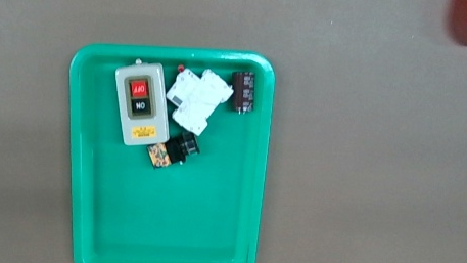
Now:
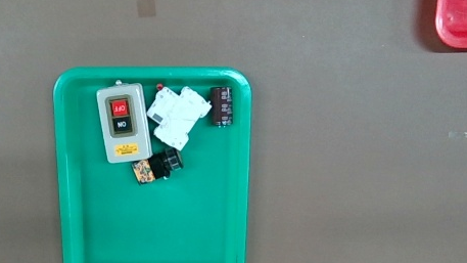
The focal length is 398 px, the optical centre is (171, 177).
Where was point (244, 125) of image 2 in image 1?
[265, 112]
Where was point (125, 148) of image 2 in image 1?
[142, 131]
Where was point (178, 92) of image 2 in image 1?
[199, 75]
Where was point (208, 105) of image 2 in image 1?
[230, 90]
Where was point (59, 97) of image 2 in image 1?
[76, 74]
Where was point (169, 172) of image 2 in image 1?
[185, 157]
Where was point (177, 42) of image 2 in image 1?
[200, 22]
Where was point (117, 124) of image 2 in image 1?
[135, 105]
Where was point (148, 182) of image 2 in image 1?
[163, 166]
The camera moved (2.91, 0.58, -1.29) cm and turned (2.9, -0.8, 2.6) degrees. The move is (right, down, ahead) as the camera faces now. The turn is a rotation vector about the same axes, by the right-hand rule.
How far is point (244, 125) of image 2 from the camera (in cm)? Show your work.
Match in image 1: (265, 112)
Lens distortion: small
Without the rotation = (265, 112) rotated by (-2.9, 0.8, -2.6) degrees = (268, 128)
Shift in x = 268 - 244 = 24 px
Pixels from centre = 268 - 171 = 97 px
Depth = (focal length * move right - pixels from centre * move ahead) / shift = (398 * 2.91 - 97 * (-1.29)) / 24 = (1158.18 - (-125.13)) / 24 = 1283.31 / 24 = 53.5 cm
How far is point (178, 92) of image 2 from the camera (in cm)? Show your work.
Match in image 1: (199, 75)
Lens distortion: small
Without the rotation = (199, 75) rotated by (-2.9, 0.8, -2.6) degrees = (200, 95)
Shift in x = 200 - 178 = 22 px
Pixels from centre = 200 - 171 = 29 px
Depth = (focal length * move right - pixels from centre * move ahead) / shift = (398 * 2.91 - 29 * (-1.29)) / 22 = (1158.18 - (-37.41)) / 22 = 1195.59 / 22 = 54.3 cm
